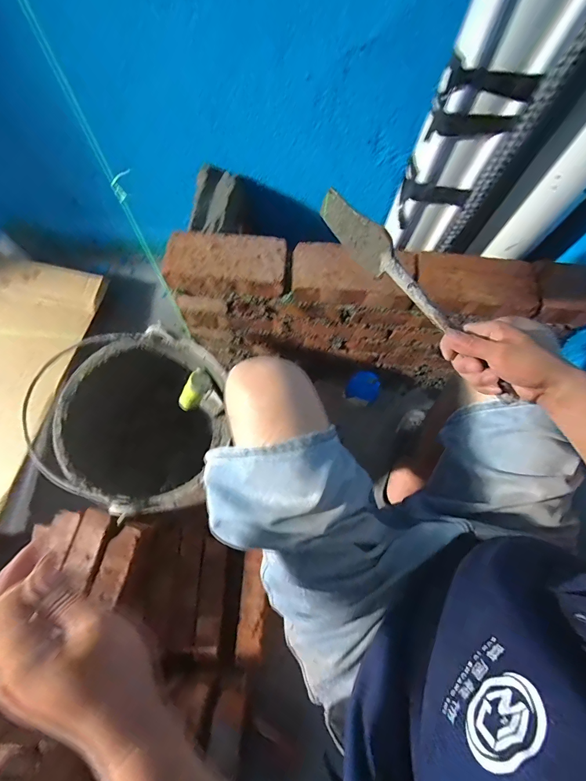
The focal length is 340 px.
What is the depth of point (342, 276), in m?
0.592
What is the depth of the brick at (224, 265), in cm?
62.6
